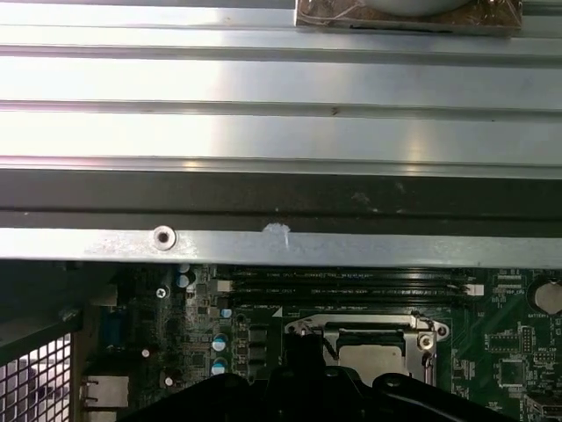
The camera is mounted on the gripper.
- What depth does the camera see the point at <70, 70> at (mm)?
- 246 mm.
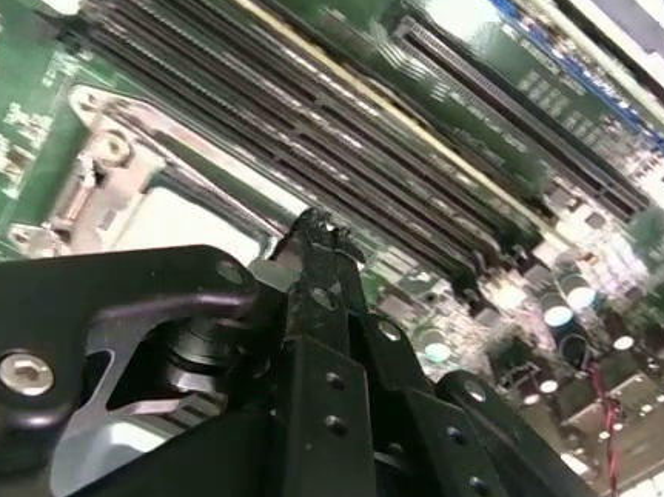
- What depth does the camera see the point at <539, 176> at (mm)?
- 187 mm.
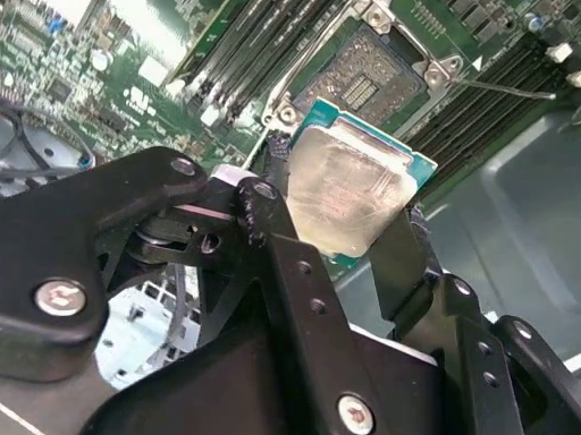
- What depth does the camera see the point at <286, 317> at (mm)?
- 74 mm.
